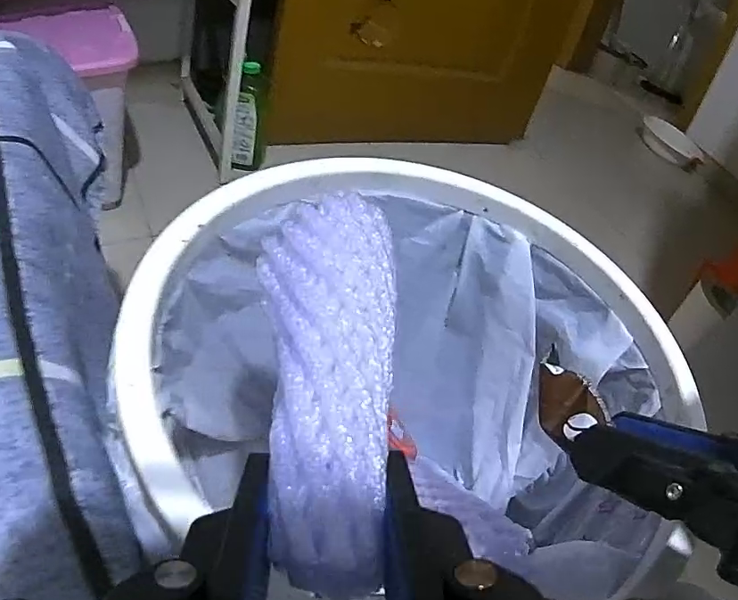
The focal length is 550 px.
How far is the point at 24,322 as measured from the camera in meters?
0.160

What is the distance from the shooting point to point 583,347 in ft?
0.880

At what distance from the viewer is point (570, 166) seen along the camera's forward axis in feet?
5.288

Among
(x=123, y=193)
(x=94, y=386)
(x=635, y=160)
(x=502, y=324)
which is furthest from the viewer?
(x=635, y=160)

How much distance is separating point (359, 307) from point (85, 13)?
41.87 inches

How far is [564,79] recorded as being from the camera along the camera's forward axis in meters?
2.346

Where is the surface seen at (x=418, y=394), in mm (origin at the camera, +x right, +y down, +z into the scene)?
(30, 57, 329)

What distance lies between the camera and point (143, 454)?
140mm

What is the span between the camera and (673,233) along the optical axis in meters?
1.525

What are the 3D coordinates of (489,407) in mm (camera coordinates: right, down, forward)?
(73, 64, 319)

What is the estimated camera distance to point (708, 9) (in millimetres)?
2642

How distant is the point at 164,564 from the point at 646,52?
11.482 ft

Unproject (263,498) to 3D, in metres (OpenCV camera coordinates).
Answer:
(-0.020, 0.037, 0.097)

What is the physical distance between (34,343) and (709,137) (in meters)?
2.579

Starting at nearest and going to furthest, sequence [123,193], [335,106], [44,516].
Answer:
[44,516] < [123,193] < [335,106]

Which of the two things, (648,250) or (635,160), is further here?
(635,160)

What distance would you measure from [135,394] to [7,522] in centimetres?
5.5

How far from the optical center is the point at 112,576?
4.55 inches

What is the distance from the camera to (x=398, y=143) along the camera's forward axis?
4.523 feet

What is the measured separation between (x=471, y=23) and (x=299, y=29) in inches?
17.49

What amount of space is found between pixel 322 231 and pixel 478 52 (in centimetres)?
131.8

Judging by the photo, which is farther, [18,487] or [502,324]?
[502,324]

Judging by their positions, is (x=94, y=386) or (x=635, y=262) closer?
(x=94, y=386)
